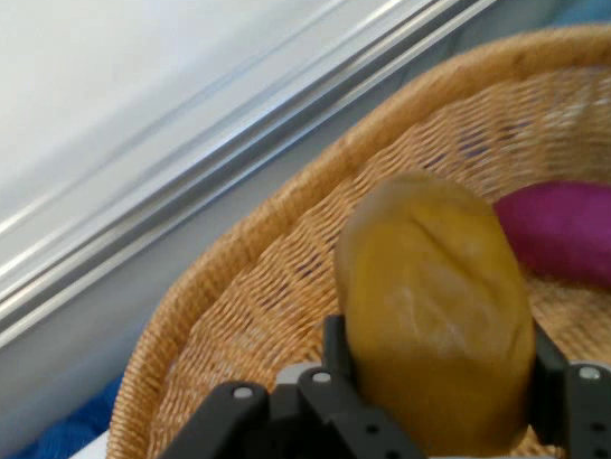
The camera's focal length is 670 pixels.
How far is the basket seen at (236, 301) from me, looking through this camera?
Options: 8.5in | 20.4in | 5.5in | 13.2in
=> 13.2in
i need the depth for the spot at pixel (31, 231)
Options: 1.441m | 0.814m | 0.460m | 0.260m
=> 0.460m
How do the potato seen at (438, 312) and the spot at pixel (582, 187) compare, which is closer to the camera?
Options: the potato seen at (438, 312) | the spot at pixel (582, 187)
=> the potato seen at (438, 312)
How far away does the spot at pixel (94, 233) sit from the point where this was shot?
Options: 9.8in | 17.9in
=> 17.9in
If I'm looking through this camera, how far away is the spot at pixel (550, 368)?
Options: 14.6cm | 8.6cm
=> 14.6cm
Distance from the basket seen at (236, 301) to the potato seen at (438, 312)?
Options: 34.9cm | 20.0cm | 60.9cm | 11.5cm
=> 20.0cm
